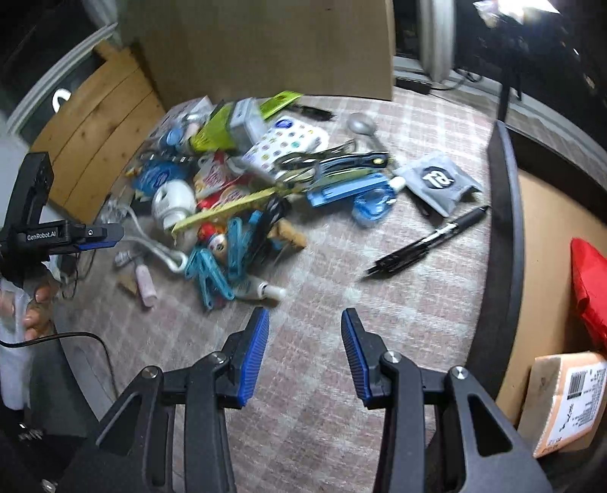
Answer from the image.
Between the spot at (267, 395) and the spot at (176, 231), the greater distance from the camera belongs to the spot at (176, 231).
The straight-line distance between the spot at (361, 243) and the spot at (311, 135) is 12 centimetres.
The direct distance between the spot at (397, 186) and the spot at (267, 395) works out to 21 centimetres.
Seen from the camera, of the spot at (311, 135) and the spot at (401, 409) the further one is the spot at (311, 135).
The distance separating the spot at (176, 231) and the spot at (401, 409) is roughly 23 centimetres.
